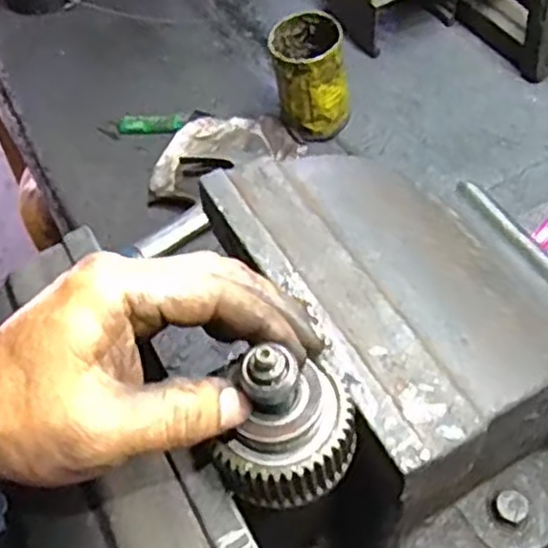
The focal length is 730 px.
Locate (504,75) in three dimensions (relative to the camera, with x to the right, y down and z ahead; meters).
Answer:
(0.269, -0.231, 0.843)

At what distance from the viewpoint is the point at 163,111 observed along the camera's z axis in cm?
85.3

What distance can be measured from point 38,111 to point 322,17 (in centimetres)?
35.3

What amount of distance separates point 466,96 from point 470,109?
0.025 metres

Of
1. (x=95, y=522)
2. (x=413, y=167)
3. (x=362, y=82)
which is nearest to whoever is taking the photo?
(x=95, y=522)

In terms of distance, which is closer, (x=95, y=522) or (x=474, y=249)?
(x=95, y=522)

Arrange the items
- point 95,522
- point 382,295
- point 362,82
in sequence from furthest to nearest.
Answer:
point 362,82 → point 382,295 → point 95,522

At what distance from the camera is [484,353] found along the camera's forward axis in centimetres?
35.0

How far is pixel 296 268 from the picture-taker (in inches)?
14.58

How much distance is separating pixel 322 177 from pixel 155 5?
65.8cm

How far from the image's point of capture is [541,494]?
528mm

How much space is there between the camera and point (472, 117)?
797mm

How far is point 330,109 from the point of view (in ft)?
2.530

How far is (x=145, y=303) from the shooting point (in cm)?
27.6

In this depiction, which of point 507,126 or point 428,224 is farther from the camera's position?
point 507,126

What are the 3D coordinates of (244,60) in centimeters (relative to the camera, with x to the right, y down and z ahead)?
(-3.7, -26.1, 89.0)

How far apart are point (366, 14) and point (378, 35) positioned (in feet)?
0.167

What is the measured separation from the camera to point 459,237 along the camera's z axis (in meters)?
0.424

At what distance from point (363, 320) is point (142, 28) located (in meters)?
0.707

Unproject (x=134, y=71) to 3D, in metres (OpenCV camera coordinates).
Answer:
(-0.170, -0.248, 0.894)

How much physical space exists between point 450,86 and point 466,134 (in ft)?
0.276

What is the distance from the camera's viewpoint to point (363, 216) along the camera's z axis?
15.85 inches

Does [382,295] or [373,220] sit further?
[373,220]
